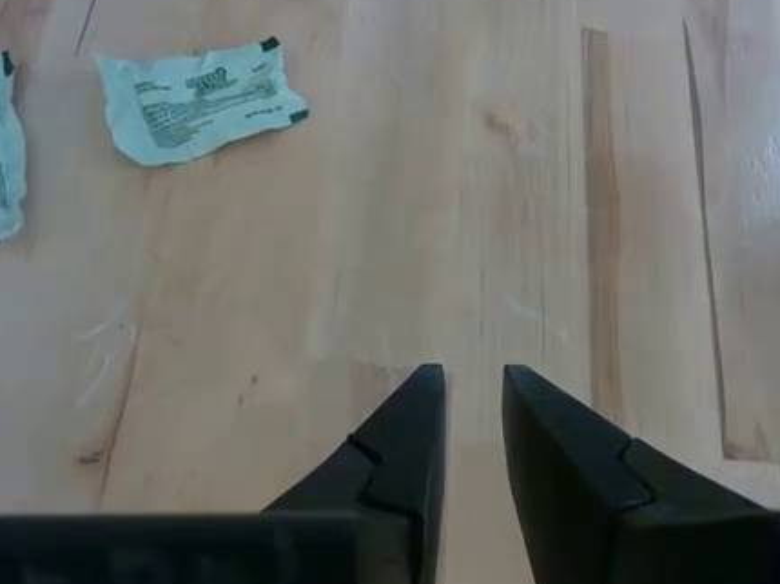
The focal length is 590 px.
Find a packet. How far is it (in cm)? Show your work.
Position in the image: (189, 102)
Edges: (106, 113), (295, 93)
Size in the image = sqrt((295 - 106)^2 + (113 - 93)^2) = 190 px
Actual size ≈ 5.5 cm
Distance from the camera = focal length * actual size / size in the image = 590 * 5.5 / 190 = 17.1 cm
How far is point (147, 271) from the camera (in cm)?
16.4
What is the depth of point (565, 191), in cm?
19.9
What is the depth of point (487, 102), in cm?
20.3
